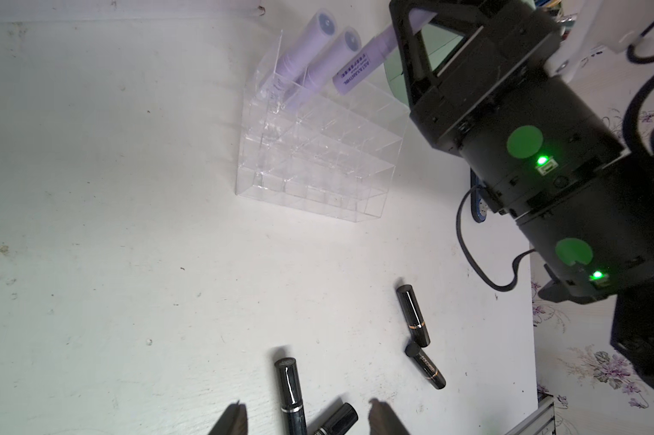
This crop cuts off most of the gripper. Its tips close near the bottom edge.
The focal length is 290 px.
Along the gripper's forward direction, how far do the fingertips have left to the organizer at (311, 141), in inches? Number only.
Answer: 10.0
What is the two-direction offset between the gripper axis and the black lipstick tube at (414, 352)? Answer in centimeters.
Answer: right by 13.2, down by 18.1
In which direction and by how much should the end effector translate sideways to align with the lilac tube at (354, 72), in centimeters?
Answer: right by 3.4
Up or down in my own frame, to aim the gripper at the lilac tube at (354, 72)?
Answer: up
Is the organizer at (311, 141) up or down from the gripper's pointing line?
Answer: up
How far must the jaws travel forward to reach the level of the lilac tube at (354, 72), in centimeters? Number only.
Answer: 19.6
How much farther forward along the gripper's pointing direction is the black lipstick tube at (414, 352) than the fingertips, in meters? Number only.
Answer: 0.210
